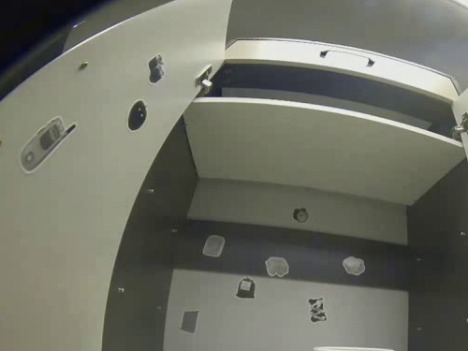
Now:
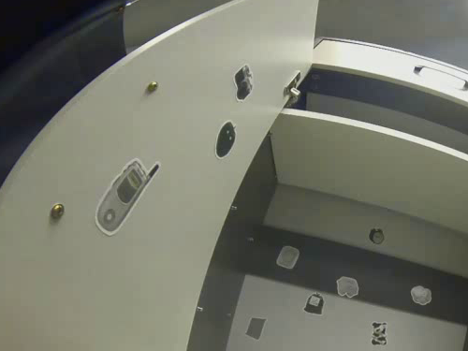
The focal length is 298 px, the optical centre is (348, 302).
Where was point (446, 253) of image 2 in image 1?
[373, 223]
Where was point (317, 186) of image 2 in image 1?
[236, 174]
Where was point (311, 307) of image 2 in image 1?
[243, 292]
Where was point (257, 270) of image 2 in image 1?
[185, 262]
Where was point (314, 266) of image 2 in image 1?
[242, 251]
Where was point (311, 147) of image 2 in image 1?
[223, 132]
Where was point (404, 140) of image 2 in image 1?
[308, 110]
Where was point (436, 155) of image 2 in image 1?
[341, 121]
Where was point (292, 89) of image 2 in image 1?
[204, 80]
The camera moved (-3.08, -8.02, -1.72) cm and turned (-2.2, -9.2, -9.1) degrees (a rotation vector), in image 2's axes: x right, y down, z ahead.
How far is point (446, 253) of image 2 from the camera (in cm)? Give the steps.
Same point in image 1: (373, 223)
Lens distortion: too large to triangulate
Estimated depth ≈ 63.2 cm
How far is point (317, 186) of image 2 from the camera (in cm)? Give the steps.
Same point in image 1: (236, 174)
Lens distortion: too large to triangulate
Estimated depth ≈ 57.2 cm
